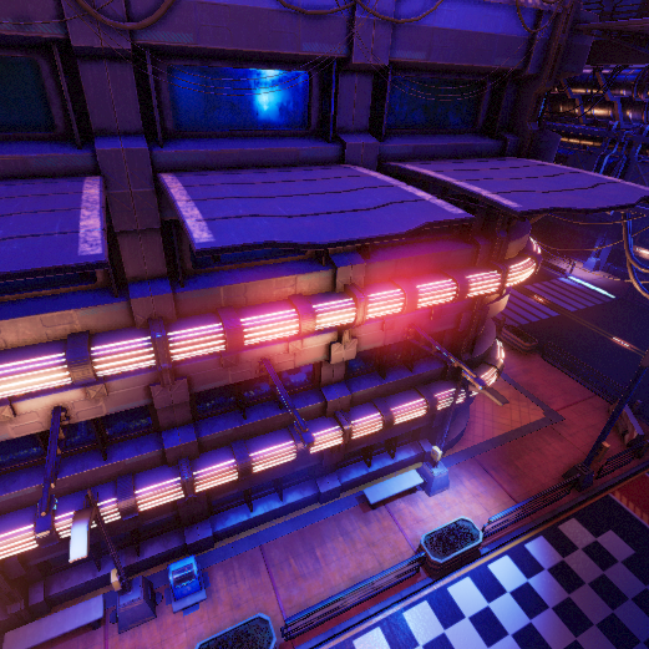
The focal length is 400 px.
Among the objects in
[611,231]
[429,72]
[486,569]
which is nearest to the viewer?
[429,72]

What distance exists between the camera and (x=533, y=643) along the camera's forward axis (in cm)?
1252

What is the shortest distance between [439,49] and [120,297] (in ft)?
29.2

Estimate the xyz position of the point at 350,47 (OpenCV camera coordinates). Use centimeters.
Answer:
(52, -558, 797)

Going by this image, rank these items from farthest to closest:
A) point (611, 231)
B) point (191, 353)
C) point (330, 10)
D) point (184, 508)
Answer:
point (611, 231) > point (184, 508) > point (191, 353) > point (330, 10)

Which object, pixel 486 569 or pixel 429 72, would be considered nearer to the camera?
pixel 429 72

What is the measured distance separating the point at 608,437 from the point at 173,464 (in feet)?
65.4

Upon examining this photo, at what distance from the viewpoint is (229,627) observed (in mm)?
11484

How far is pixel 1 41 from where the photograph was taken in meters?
6.03

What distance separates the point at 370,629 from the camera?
12539 mm

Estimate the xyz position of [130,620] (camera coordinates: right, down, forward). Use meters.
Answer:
(-5.80, 8.82, 11.87)

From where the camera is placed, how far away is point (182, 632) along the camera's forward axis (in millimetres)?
12006

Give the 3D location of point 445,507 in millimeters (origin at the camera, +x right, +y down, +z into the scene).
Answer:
(4769, 7256, 16026)

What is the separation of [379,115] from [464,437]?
15.2m

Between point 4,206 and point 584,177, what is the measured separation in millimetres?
10480

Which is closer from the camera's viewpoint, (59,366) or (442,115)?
(59,366)

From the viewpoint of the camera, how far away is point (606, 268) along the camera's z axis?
122 feet

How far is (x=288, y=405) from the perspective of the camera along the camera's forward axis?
374 inches

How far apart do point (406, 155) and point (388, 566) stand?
13230mm

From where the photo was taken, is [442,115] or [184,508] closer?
[442,115]

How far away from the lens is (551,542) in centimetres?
1528

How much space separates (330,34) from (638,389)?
25495 mm

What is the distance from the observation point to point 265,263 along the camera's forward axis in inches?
401
